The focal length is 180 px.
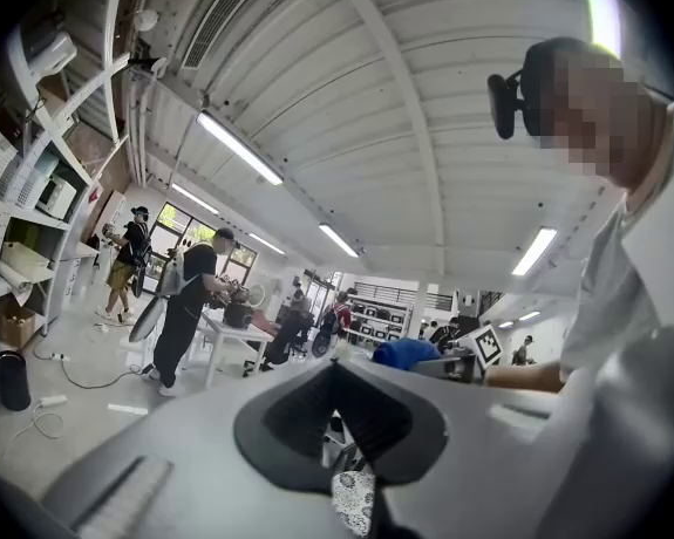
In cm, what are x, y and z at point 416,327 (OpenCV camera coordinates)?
(174.5, 125.5, 356.9)

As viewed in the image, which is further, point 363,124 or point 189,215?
point 189,215

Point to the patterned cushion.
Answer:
[356,505]

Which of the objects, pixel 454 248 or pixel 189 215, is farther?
pixel 189 215

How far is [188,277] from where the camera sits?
3.742 ft

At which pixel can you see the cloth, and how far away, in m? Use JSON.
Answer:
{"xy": [406, 353], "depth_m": 0.281}

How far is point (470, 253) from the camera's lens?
2709 millimetres

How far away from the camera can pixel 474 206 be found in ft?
6.01

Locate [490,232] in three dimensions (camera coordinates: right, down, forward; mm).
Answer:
(2204, -543, 2076)

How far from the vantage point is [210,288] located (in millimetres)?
1232

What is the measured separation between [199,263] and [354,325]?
137.29 inches

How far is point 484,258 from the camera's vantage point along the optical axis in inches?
104.26

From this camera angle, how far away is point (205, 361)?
1850mm

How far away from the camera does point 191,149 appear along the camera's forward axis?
2.04 metres

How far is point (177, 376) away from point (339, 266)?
3.97 meters

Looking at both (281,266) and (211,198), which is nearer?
(211,198)

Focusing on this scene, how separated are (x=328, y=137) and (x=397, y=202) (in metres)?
1.22

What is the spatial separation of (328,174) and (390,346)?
2363 millimetres

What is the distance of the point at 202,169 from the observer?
252.1 cm
